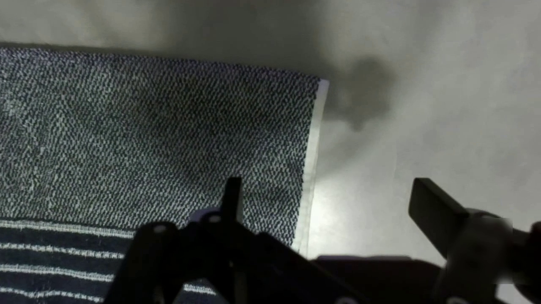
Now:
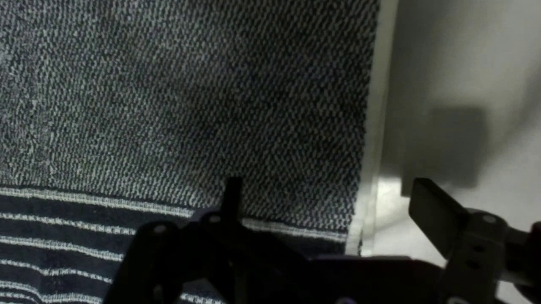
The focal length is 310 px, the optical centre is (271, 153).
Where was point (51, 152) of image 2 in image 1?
[52, 190]
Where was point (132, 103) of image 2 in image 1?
[132, 154]
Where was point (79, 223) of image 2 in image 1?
[70, 250]
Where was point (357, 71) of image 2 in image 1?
[299, 142]
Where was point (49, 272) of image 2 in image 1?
[34, 294]
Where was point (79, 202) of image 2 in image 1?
[73, 232]
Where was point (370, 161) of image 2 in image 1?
[306, 201]
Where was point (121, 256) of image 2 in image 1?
[107, 276]
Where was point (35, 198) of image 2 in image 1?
[28, 229]
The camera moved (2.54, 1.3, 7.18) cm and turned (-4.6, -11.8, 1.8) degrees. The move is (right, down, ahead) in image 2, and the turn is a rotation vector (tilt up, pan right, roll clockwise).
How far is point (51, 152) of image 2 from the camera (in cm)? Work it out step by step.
In image 1: (52, 190)
Lens distortion: small
With the camera's turn undone = (52, 190) rotated by (4.6, 11.8, -1.8) degrees = (138, 167)
Disparity in x = 138 − 51 = 87 px
Pixels from centre = 138 − 271 = -133 px
Depth = (focal length × move right − pixels from centre × move ahead) / disparity = (310 × 2.54 − (-133) × 7.18) / 87 = (787.4 − (-954.94)) / 87 = 1742.34 / 87 = 20.0 cm
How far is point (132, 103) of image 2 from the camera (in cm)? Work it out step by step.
In image 1: (132, 154)
Lens distortion: small
With the camera's turn undone = (132, 154) rotated by (4.6, 11.8, -1.8) degrees = (203, 133)
Disparity in x = 203 − 132 = 71 px
Pixels from centre = 203 − 271 = -68 px
Depth = (focal length × move right − pixels from centre × move ahead) / disparity = (310 × 2.54 − (-68) × 7.18) / 71 = (787.4 − (-488.24)) / 71 = 1275.64 / 71 = 18.0 cm
